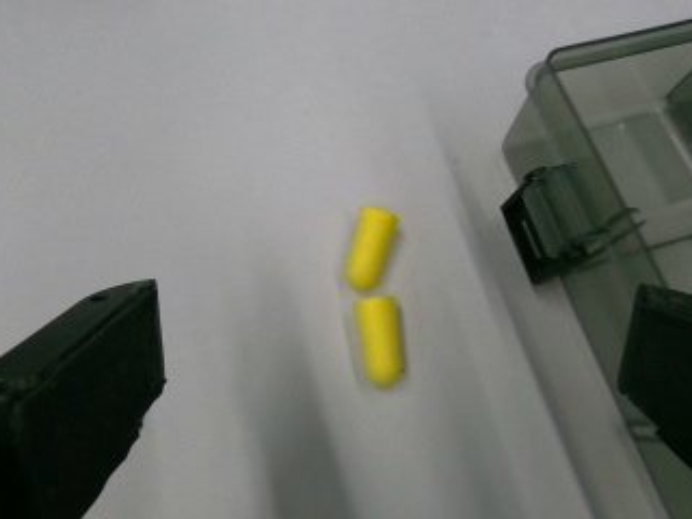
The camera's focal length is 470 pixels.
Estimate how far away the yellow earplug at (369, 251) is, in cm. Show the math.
True span ≈ 2.5 cm
Edges: (361, 287), (380, 207)
Apparent span = √((380 - 361)² + (287 - 207)²) = 82 px
Depth = focal length × true span / apparent span = 470 × 2.5 / 82 = 14.3 cm
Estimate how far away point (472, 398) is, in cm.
13.5
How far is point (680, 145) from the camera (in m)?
0.160
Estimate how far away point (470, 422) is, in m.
0.133
